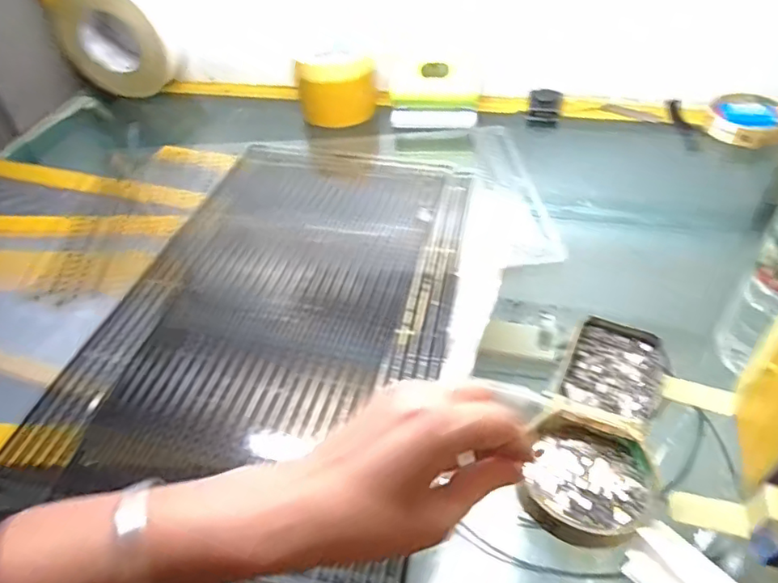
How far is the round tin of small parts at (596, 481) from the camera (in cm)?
34.2
